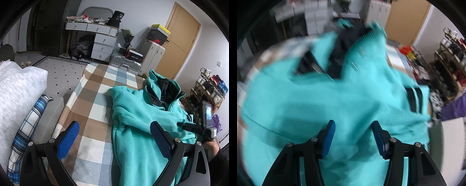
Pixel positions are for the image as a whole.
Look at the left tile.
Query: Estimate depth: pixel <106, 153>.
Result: 18.7cm.
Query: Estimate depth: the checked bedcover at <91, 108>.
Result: 27.5cm.
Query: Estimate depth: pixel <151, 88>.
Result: 40.5cm.
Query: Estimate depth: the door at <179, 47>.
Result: 133.6cm.
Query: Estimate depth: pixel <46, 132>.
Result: 13.9cm.
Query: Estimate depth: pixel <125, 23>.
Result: 120.9cm.
